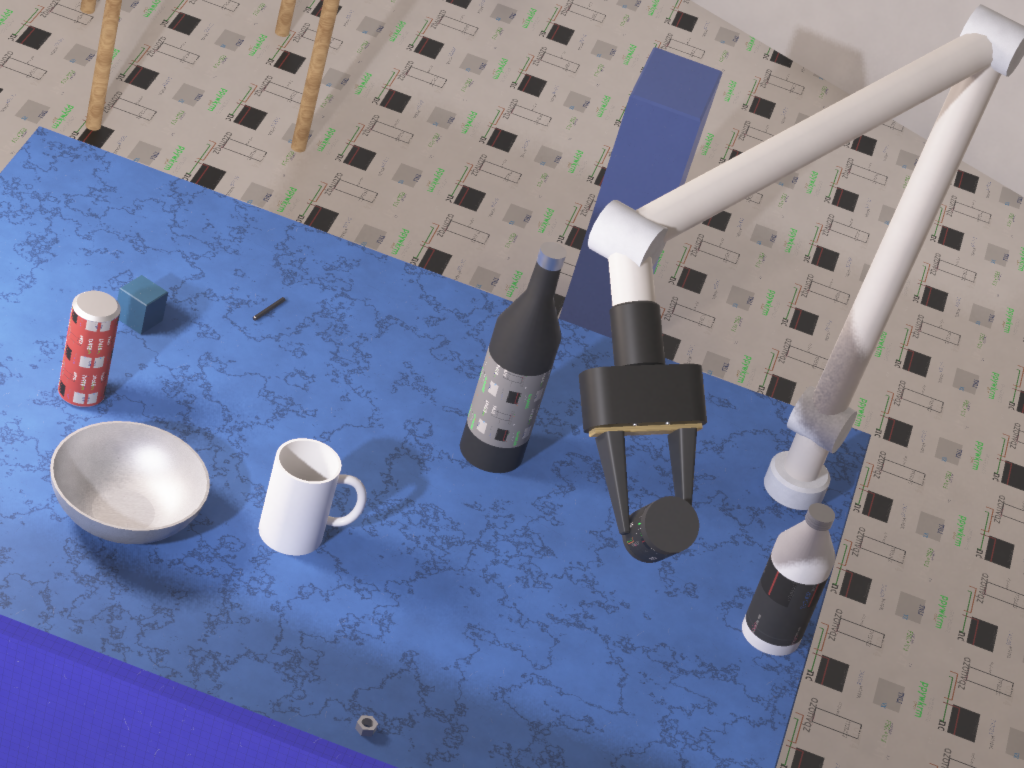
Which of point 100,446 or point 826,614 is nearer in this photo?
point 100,446

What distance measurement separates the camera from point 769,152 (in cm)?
276.7

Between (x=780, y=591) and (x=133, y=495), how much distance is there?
2.345ft

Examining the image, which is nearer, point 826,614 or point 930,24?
point 826,614

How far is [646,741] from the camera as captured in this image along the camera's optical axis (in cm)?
284.3

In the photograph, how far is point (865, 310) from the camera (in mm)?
3046

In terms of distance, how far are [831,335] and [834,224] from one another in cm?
35.9

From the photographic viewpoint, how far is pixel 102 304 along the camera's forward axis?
116.77 inches

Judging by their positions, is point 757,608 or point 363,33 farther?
point 363,33

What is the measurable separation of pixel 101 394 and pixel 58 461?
157 mm

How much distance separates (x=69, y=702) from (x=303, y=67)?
3.046 metres

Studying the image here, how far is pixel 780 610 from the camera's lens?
294.9 cm

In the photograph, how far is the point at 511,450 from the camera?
3095 millimetres

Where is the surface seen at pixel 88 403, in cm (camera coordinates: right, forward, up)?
(-47.7, 302.5, -2.2)

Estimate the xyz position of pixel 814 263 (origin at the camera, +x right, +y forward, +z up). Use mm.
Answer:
(574, 5098, 229)

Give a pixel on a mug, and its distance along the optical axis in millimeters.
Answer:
(304, 497), 2876 millimeters

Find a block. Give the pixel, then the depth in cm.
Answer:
[142,304], 312.5 cm

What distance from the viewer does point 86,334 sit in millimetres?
2959

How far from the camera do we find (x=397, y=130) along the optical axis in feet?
16.757
